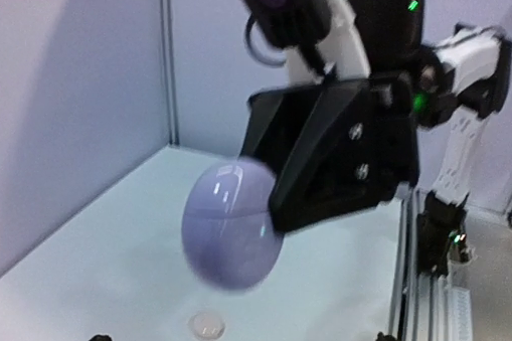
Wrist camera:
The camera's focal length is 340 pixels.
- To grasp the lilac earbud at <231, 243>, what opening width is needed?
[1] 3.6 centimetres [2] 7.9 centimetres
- 1
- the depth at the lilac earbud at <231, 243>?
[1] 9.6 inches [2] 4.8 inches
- 2
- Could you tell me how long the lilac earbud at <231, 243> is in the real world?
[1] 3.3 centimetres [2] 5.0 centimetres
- 2
